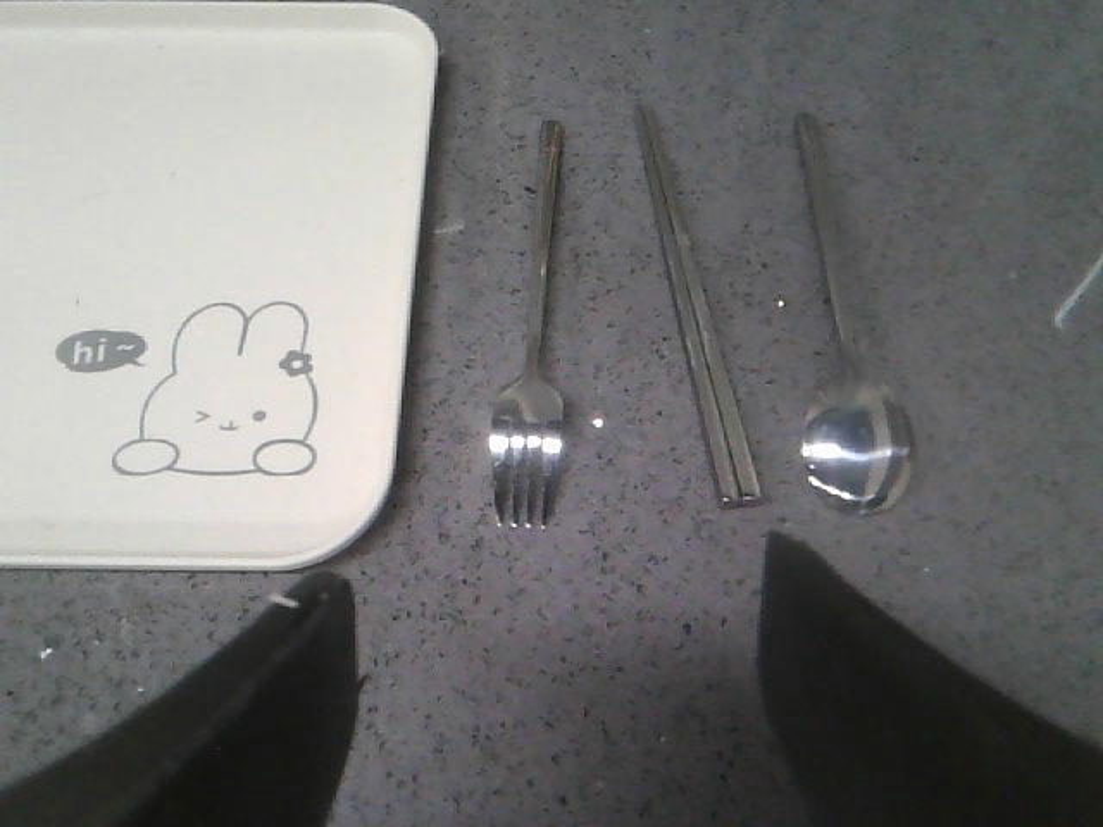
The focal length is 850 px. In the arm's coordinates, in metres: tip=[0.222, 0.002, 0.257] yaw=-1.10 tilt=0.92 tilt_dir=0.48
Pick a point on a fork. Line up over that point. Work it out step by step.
Fork: at (536, 345)
Spot straight below the gripper: (572, 783)
Error right in the picture ≈ -0.009 m
Error up in the picture ≈ 0.146 m
Picture right, in the arm's axes = (cos(yaw), sin(yaw)) = (cos(-1.10), sin(-1.10)) = (0.454, -0.891)
Picture up, in the arm's axes = (-sin(yaw), cos(yaw)) = (0.891, 0.454)
Move = error right · picture right + error up · picture up = -0.009 · (0.454, -0.891) + 0.146 · (0.891, 0.454) = (0.126, 0.074) m
Target = tip + move = (0.222, 0.002) + (0.126, 0.074) = (0.348, 0.076) m
Length of the move = √(0.126² + 0.074²) = 0.146 m
Lined up to begin with (within 0.02 m)? 0.146 ≥ 0.02, so no
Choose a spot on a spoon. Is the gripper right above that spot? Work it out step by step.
Spoon: at (848, 362)
Spot straight below the gripper: (572, 783)
Error right in the picture ≈ 0.104 m
Error up in the picture ≈ 0.138 m
Picture right, in the arm's axes = (cos(yaw), sin(yaw)) = (cos(-1.10), sin(-1.10)) = (0.454, -0.891)
Picture up, in the arm's axes = (-sin(yaw), cos(yaw)) = (0.891, 0.454)
Move = error right · picture right + error up · picture up = 0.104 · (0.454, -0.891) + 0.138 · (0.891, 0.454) = (0.170, -0.030) m
Target = tip + move = (0.222, 0.002) + (0.170, -0.030) = (0.392, -0.028) m
Length of the move = √(0.170² + (-0.030)²) = 0.173 m
Lined up (within 0.02 m)? 0.173 ≥ 0.02, so no
